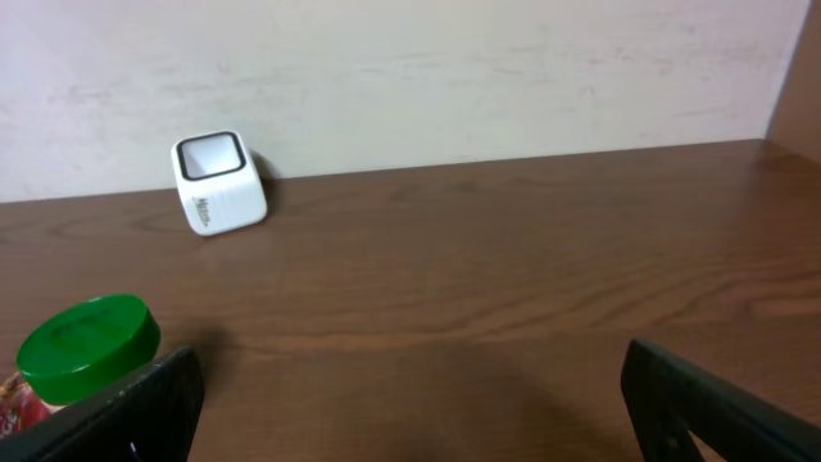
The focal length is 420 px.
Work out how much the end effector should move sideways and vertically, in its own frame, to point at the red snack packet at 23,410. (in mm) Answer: It's 252 mm to the left and 149 mm down.
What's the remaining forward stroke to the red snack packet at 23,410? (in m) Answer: Approx. 0.124 m.
